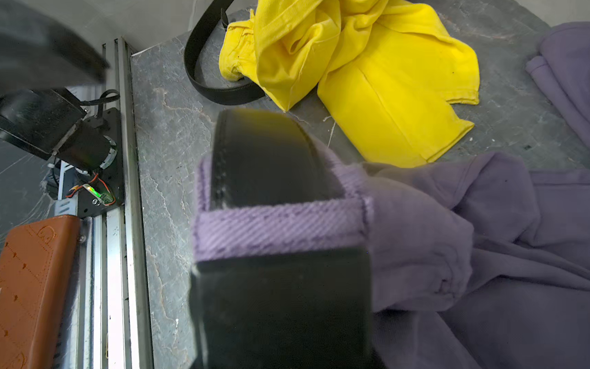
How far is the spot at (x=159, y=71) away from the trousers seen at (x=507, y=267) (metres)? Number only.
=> 0.611
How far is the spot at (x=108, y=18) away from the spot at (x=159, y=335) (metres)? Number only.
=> 0.607
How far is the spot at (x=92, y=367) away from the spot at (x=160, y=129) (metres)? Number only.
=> 0.323
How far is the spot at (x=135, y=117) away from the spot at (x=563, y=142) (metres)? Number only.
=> 0.652
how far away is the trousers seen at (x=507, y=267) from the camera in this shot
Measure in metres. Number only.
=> 0.230
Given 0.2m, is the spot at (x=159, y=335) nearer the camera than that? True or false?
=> false
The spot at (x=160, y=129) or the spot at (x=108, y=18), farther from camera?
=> spot at (x=108, y=18)
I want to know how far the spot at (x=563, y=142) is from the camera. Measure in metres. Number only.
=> 0.302
